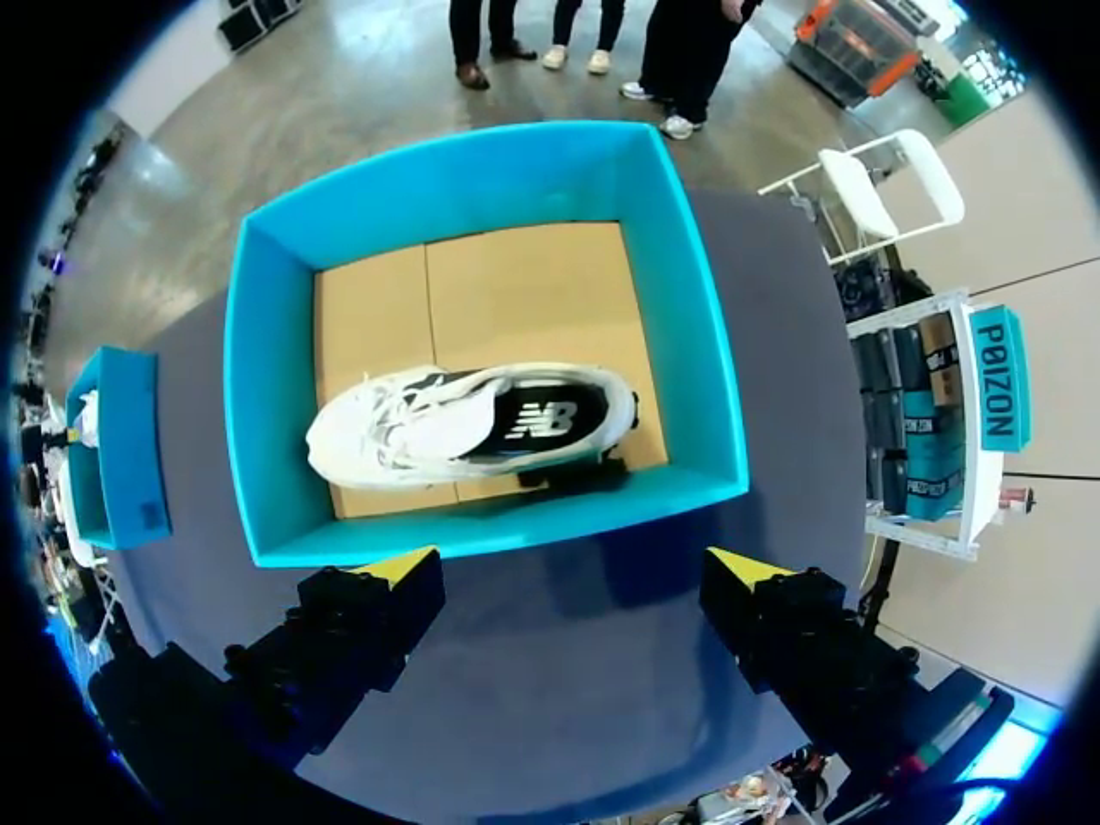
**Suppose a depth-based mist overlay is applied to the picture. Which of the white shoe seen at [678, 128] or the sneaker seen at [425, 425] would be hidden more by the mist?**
the white shoe

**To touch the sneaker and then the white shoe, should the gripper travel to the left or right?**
right

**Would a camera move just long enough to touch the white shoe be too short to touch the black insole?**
no

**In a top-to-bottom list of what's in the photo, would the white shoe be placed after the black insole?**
no

